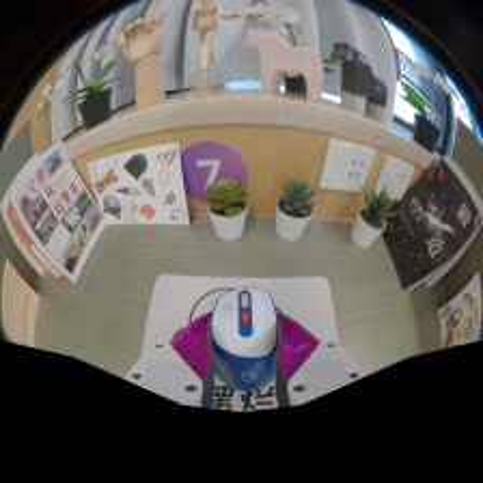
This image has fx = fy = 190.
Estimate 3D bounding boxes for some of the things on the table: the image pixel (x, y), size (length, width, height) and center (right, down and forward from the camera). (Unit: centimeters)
potted succulent plant: [227, 199], [5.5, 4.1, 9.2], [-2.0, -4.2, 28.7] cm

